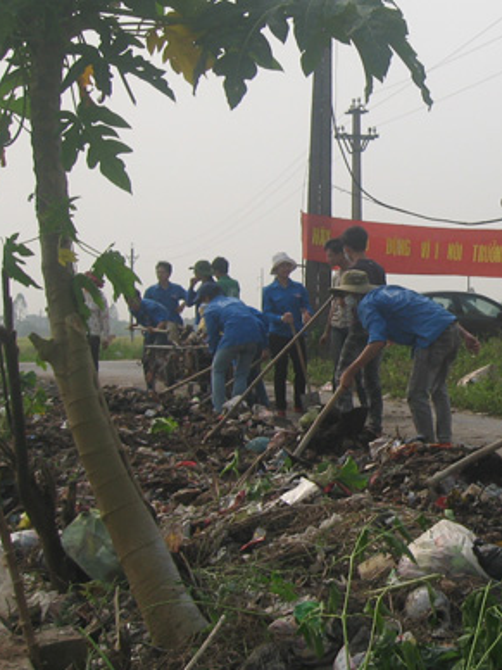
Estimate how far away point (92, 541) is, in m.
3.791
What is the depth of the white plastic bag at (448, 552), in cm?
376.6
